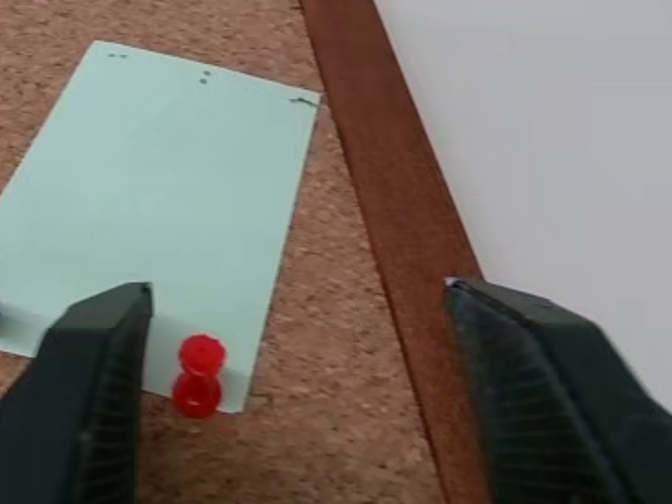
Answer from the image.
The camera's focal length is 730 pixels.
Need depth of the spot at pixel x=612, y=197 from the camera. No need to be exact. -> 172mm
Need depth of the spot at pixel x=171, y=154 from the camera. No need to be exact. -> 135mm
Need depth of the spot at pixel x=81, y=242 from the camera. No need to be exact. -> 118mm
